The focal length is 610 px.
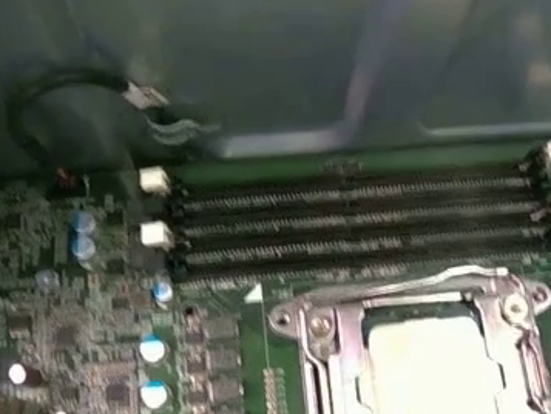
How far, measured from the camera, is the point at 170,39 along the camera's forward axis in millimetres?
177

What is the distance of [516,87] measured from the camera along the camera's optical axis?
0.213 metres

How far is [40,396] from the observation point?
7.99 inches

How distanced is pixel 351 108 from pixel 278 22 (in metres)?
0.055

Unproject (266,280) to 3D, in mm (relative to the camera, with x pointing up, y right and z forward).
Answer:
(-27, -3, 221)

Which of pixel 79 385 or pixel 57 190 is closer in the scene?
pixel 79 385

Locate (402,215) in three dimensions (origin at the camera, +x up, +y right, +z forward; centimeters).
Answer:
(-0.3, 4.8, 23.0)

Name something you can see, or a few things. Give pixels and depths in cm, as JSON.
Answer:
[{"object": "cpu", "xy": [434, 382], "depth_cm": 20.0}, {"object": "metal-framed socket", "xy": [318, 352], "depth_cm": 20.7}]

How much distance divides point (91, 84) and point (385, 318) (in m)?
0.122

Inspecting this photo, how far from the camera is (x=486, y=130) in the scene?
240mm

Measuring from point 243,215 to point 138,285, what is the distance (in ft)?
0.150

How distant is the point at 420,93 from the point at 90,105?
0.358 feet

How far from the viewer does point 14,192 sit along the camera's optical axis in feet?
0.758

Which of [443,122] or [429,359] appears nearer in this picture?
[429,359]

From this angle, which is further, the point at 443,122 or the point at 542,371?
the point at 443,122

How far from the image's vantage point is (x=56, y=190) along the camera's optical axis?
0.760 ft

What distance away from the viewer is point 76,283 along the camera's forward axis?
8.59 inches

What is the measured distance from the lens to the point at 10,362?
8.14 inches
